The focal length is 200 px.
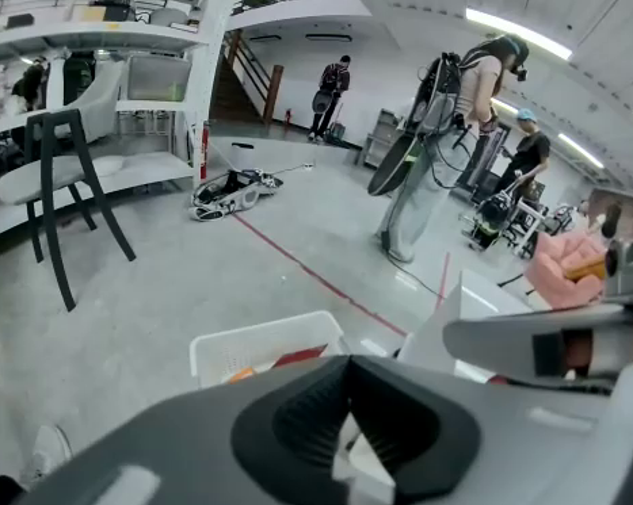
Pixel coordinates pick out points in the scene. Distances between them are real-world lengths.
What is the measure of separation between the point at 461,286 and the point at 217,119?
419.8 centimetres

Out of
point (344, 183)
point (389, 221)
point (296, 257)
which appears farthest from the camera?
point (344, 183)

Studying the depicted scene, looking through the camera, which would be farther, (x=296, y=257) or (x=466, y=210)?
(x=466, y=210)

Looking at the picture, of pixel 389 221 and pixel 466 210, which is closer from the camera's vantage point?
pixel 389 221

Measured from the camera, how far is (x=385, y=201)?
2.371m

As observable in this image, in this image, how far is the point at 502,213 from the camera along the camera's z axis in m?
1.451

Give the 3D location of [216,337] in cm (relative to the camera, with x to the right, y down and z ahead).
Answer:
(-22.9, 19.0, 42.7)

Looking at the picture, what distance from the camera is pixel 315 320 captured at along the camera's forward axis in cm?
55.2

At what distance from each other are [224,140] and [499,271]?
10.017 feet

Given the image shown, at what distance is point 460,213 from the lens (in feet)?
10.809

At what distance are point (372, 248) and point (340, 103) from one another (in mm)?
4201

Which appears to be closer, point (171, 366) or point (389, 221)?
point (171, 366)

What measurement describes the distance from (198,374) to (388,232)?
119.4 centimetres

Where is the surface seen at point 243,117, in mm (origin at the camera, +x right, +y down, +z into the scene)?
(-1578, -2783, 3740)

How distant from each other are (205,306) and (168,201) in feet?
2.998

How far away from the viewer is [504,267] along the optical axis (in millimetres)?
1765

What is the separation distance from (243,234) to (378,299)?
790 mm

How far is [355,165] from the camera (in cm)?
381.4

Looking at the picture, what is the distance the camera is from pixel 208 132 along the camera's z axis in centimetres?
143.9

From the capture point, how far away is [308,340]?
0.600 meters

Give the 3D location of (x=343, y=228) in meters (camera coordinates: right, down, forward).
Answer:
(0.195, -0.178, 1.464)

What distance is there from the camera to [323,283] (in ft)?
3.108

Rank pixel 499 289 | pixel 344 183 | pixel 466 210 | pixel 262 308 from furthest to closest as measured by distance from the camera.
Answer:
1. pixel 466 210
2. pixel 344 183
3. pixel 262 308
4. pixel 499 289
